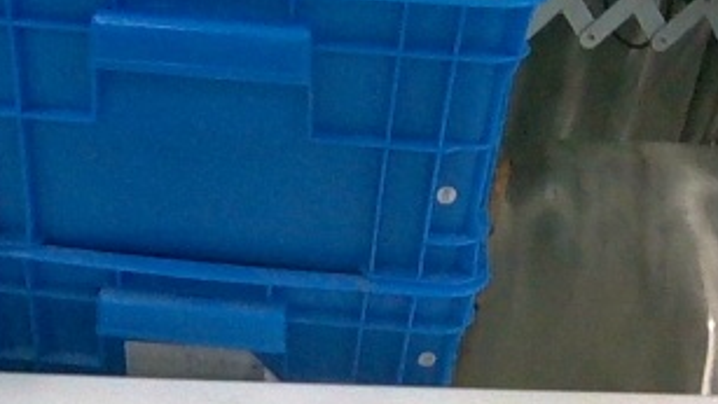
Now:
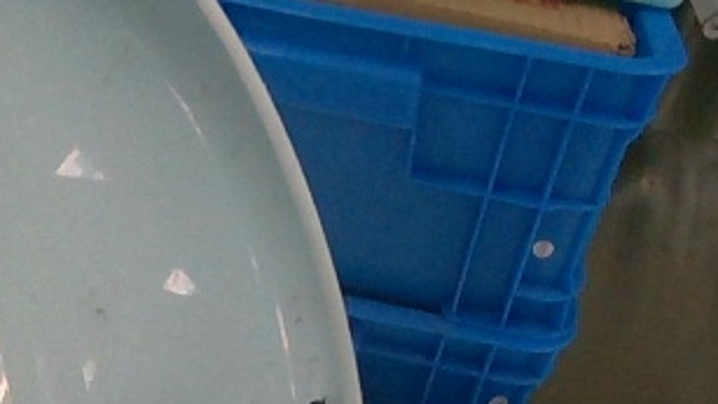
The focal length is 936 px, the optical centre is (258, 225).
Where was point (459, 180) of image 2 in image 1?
[359, 134]
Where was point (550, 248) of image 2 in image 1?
[453, 193]
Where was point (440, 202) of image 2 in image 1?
[345, 158]
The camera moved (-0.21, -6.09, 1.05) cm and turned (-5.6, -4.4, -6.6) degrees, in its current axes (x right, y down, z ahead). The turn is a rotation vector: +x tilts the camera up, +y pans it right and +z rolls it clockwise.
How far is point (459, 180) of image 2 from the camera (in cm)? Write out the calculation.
In image 1: (359, 134)
Lens distortion: small
With the camera's turn undone = (359, 134) rotated by (5.6, 4.4, 6.6) degrees = (450, 56)
Shift in y = 56 − 180 = -124 px
Pixels from centre = 56 − 225 = -169 px
Depth = (focal length × move down − pixels from centre × move ahead) ÷ shift = (936 × (-6.09) − (-169) × 1.05) ÷ (-124) = (-5700.24 − (-177.45)) ÷ (-124) = -5522.79 ÷ (-124) = 44.5 cm
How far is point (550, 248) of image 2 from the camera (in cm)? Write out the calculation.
In image 1: (453, 193)
Lens distortion: small
With the camera's turn undone = (453, 193) rotated by (5.6, 4.4, 6.6) degrees = (539, 127)
Shift in y = 127 − 248 = -121 px
Pixels from centre = 127 − 225 = -98 px
Depth = (focal length × move down − pixels from centre × move ahead) ÷ shift = (936 × (-6.09) − (-98) × 1.05) ÷ (-121) = (-5700.24 − (-102.9)) ÷ (-121) = -5597.34 ÷ (-121) = 46.3 cm
